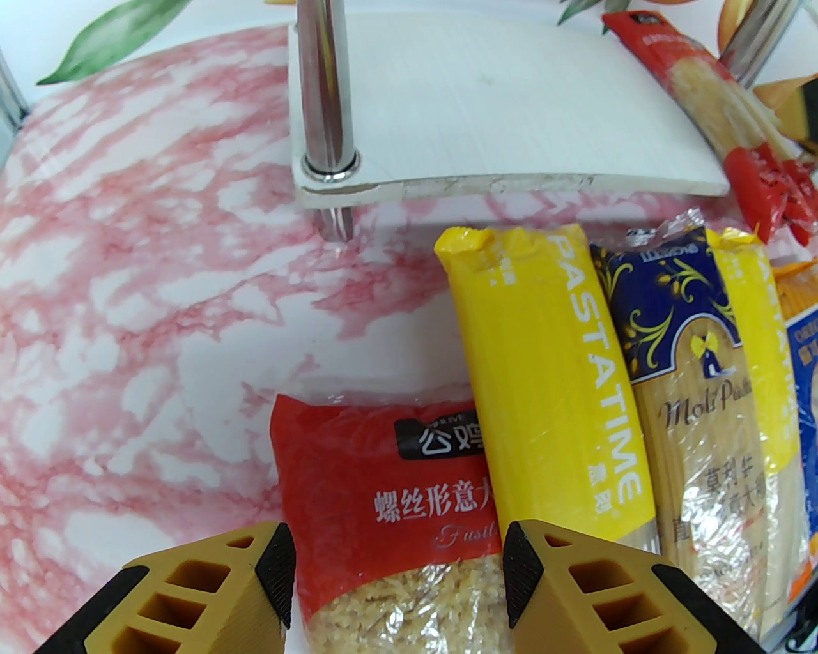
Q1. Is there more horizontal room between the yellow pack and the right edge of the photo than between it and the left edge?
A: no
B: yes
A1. A: no

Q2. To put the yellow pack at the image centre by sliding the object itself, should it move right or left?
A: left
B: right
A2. A: left

